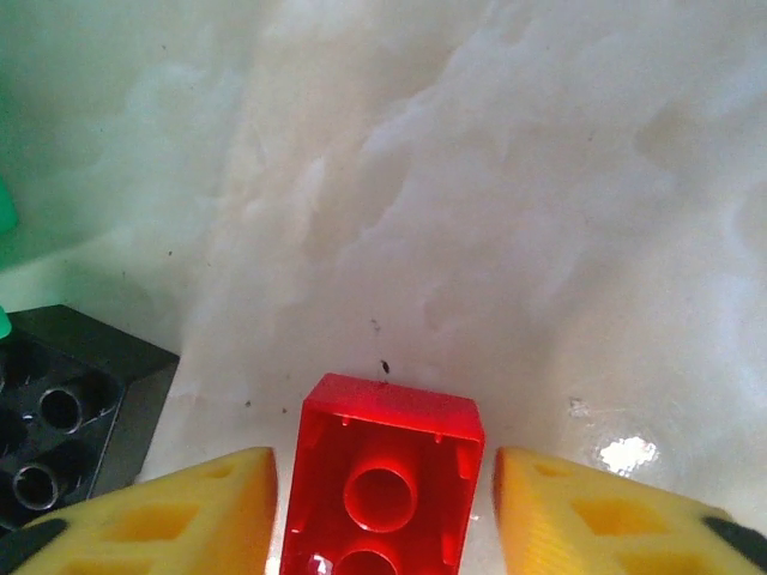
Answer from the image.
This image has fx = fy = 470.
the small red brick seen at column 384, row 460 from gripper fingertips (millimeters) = 12
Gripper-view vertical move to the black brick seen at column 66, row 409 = up
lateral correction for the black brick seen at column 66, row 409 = left
